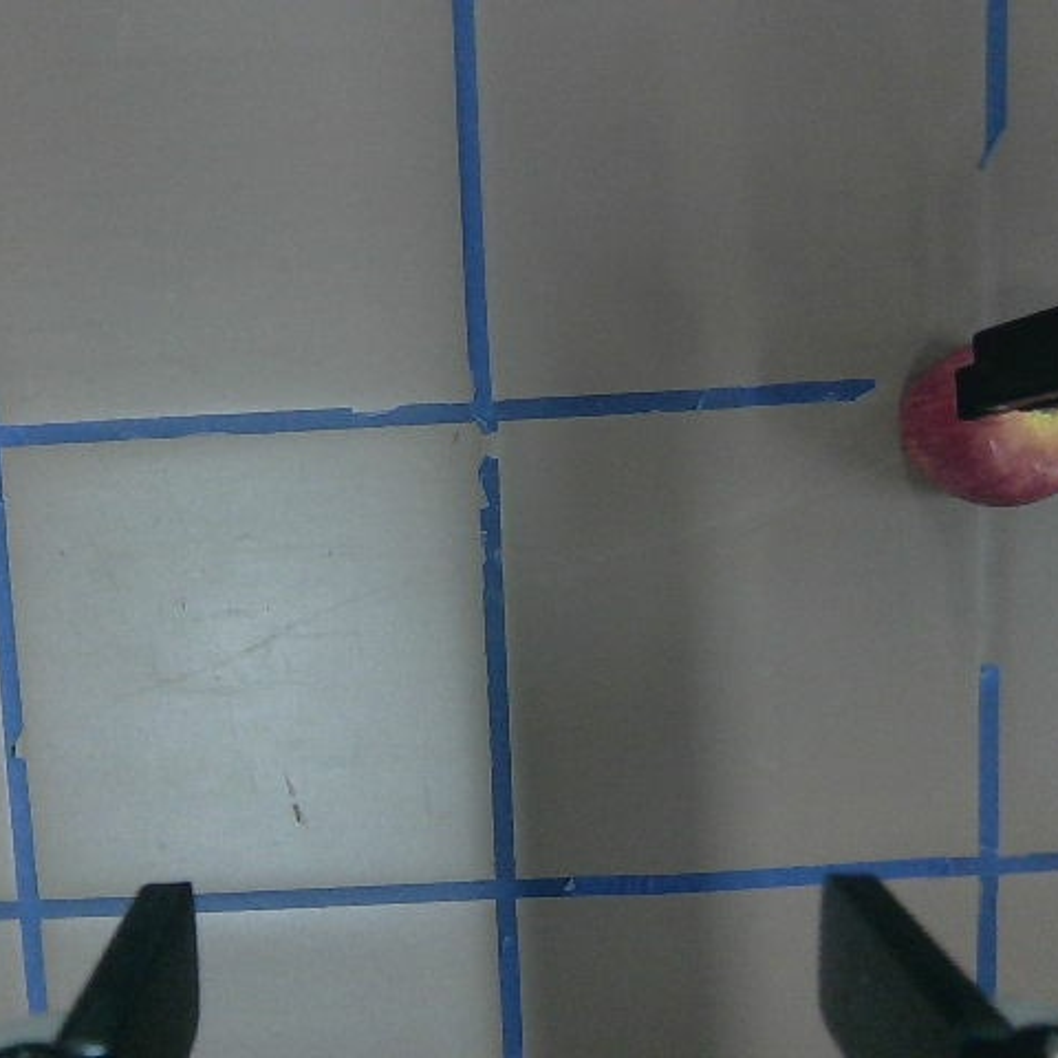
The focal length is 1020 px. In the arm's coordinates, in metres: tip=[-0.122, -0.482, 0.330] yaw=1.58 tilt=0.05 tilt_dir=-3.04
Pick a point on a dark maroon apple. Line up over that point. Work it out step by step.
Dark maroon apple: pixel (1017, 457)
Spot straight below the gripper: (457, 608)
Gap right in the image ≈ 0.233 m
Gap up in the image ≈ 0.069 m
Image right, in the arm's axes = (cos(yaw), sin(yaw)) = (cos(1.58), sin(1.58)) = (-0.009, 1.000)
Image up, in the arm's axes = (-sin(yaw), cos(yaw)) = (-1.000, -0.009)
Move = gap right · image right + gap up · image up = 0.233 · (-0.009, 1.000) + 0.069 · (-1.000, -0.009) = (-0.071, 0.232) m
Goal = tip + move = (-0.122, -0.482) + (-0.071, 0.232) = (-0.193, -0.250) m
Length of the move = √((-0.071)² + 0.232²) = 0.243 m
Lined up before moving (within 0.02 m)? 0.243 ≥ 0.02, so no
